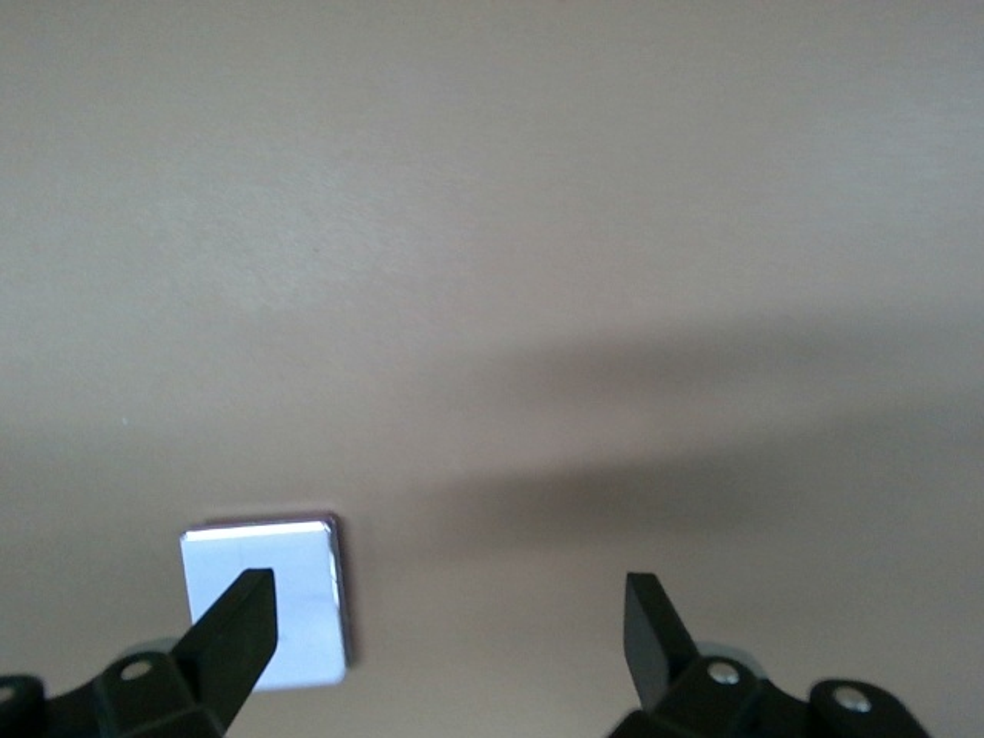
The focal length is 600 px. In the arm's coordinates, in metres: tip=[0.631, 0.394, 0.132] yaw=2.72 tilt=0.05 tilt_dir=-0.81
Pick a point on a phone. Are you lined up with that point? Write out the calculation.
Phone: at (309, 585)
Where the gripper would land: (484, 466)
Offset right in the image ≈ -0.085 m
Offset up in the image ≈ -0.055 m
Image right, in the arm's axes = (cos(yaw), sin(yaw)) = (cos(2.72), sin(2.72)) = (-0.912, 0.409)
Image up, in the arm's axes = (-sin(yaw), cos(yaw)) = (-0.409, -0.912)
Move = offset right · image right + offset up · image up = -0.085 · (-0.912, 0.409) + (-0.055) · (-0.409, -0.912) = (0.100, 0.015) m
New position = tip + move = (0.631, 0.394) + (0.100, 0.015) = (0.731, 0.409) m
Distance to move = √(0.100² + 0.015²) = 0.101 m
Lined up (within 0.02 m)? 0.101 ≥ 0.02, so no
